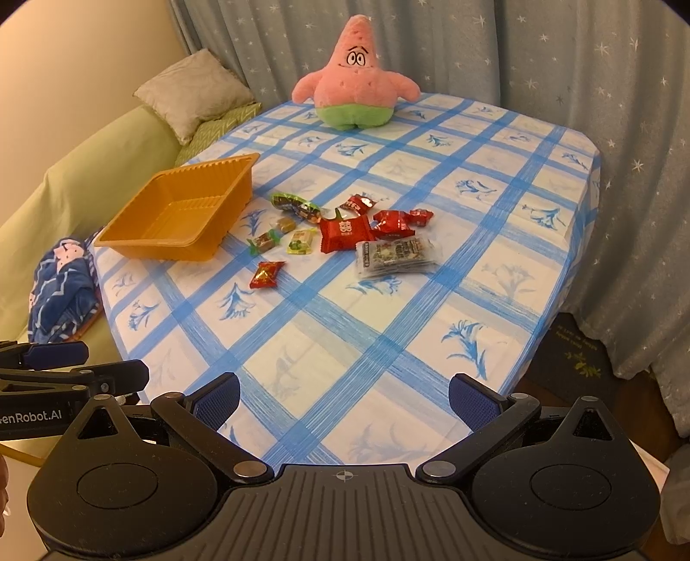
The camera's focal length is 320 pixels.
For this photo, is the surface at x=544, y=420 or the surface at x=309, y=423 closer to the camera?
surface at x=544, y=420
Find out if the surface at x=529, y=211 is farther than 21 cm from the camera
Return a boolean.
True
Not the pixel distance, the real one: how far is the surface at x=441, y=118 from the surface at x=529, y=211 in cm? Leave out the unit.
35
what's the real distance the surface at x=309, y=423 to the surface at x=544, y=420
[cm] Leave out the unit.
23
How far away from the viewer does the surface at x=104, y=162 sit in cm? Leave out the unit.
106
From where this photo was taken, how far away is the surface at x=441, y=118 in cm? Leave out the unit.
59
